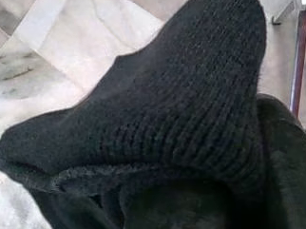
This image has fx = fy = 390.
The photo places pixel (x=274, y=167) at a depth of 6.2 cm.
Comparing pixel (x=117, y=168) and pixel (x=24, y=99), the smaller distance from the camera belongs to pixel (x=117, y=168).
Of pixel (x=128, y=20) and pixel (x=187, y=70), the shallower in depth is pixel (x=187, y=70).
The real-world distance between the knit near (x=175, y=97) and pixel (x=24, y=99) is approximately 108.2 cm.
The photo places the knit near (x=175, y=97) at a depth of 5.9 cm.
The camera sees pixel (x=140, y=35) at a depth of 112.1 cm.
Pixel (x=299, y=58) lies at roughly 74.6 cm from the camera.
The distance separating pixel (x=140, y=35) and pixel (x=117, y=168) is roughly 108.5 cm.
